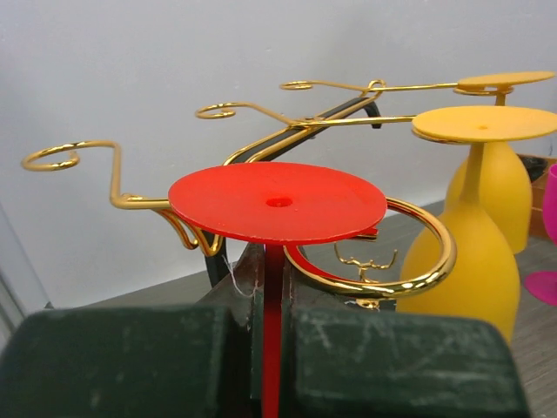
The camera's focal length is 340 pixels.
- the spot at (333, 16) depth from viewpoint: 53.3 centimeters
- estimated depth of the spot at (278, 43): 52.2 centimeters
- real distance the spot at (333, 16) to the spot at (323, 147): 20.9 centimeters
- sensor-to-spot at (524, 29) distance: 65.4 centimeters
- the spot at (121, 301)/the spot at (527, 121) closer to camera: the spot at (527, 121)
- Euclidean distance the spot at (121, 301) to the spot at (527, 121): 57.7 centimeters
